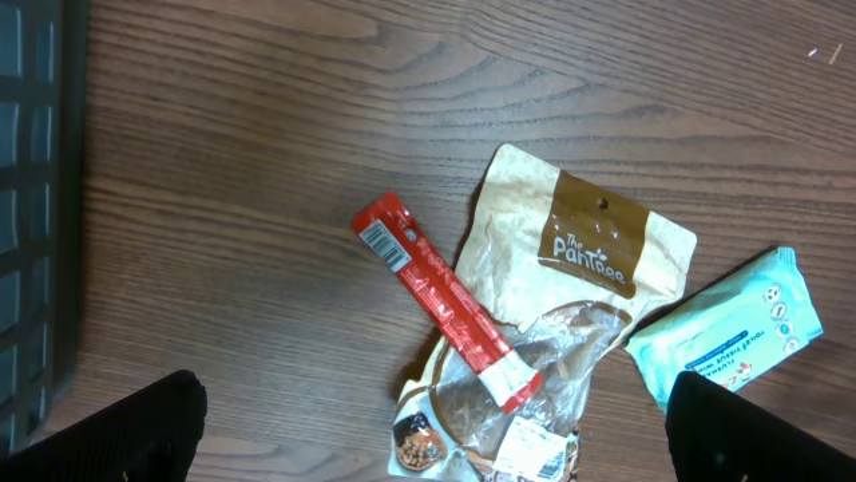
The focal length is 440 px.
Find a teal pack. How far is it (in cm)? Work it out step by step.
Location: (746, 322)
Endpoints: (646, 383), (806, 289)
Span in the image = √((806 − 646)² + (383 − 289)²) = 186 px
Real span ≈ 12.8 cm
Distance = focal length × real span / span in the image = 440 × 12.8 / 186 = 30.3 cm
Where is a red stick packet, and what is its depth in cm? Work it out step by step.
Location: (384, 225)
Endpoints: (369, 205), (527, 397)
Span in the image = √((527 − 369)² + (397 − 205)²) = 249 px
Real span ≈ 15.6 cm
Distance = focal length × real span / span in the image = 440 × 15.6 / 249 = 27.6 cm
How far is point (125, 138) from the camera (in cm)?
24.2
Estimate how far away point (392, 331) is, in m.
0.287
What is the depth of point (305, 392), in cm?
29.1
